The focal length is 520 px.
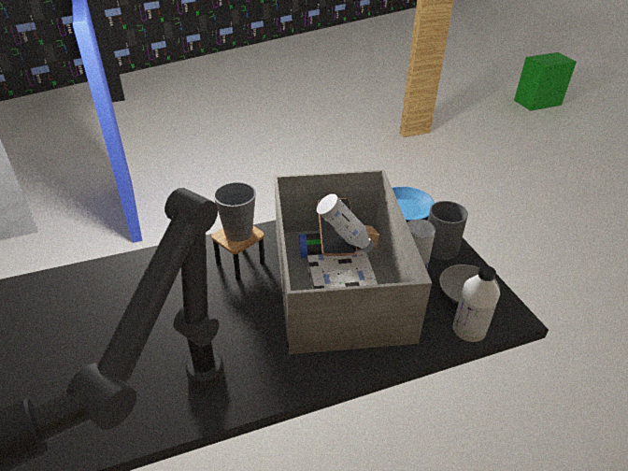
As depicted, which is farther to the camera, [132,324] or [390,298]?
[390,298]

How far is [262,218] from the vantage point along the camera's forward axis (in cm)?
250.0

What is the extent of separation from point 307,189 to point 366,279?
262 mm

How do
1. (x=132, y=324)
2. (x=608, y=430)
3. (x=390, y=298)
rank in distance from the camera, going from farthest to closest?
(x=608, y=430), (x=390, y=298), (x=132, y=324)

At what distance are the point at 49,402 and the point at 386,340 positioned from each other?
2.081 feet

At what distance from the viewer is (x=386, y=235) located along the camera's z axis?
121.9 cm

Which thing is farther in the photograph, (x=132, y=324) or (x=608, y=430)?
(x=608, y=430)

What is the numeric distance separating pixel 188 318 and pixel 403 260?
468 mm

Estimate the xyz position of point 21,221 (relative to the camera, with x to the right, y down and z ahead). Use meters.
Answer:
(-1.339, -0.062, 2.328)

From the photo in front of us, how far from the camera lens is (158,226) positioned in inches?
96.01

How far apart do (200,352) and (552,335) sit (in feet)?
5.060

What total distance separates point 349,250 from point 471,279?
0.833 feet

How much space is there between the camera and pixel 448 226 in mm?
1174

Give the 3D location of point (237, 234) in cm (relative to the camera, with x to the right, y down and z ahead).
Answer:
(-16.6, -0.3, 112.1)

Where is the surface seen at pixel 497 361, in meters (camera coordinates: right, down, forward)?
(0.658, 0.451, 1.875)

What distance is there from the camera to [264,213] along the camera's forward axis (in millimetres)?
2529

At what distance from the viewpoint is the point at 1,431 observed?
1.714 ft

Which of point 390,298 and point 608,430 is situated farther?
point 608,430

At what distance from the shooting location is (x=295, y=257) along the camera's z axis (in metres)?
1.231

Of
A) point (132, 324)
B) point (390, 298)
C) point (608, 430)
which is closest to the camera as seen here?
point (132, 324)

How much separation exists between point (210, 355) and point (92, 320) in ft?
1.052

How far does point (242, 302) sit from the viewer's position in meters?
1.120

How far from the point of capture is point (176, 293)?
1.136m
